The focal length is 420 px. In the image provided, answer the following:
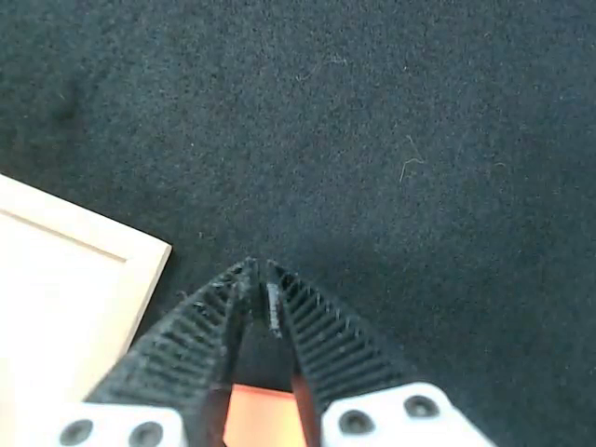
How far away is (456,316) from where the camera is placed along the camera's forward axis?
15.2cm

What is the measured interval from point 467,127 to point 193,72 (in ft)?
0.332

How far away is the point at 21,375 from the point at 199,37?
128 mm

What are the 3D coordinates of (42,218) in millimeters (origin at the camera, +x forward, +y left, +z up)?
(140, 82, 0)

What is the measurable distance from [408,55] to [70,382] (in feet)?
0.534

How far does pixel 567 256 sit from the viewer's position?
0.516 feet

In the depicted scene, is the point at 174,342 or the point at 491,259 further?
the point at 491,259

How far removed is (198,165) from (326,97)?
0.052 m

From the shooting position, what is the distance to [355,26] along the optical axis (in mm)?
155

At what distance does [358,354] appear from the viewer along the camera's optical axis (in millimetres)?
91

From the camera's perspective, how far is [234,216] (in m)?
0.148

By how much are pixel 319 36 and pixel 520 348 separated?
0.441ft

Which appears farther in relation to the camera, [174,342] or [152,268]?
[152,268]

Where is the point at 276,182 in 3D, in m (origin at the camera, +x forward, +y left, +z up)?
(0.149, 0.006, 0.012)

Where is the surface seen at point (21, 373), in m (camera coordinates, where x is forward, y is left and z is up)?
(0.138, 0.088, -0.051)

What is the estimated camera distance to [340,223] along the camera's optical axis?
0.151m

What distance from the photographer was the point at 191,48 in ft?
0.491

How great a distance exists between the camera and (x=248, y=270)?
0.399 feet

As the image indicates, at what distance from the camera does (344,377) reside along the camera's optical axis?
86 mm

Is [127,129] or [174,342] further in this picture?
[127,129]
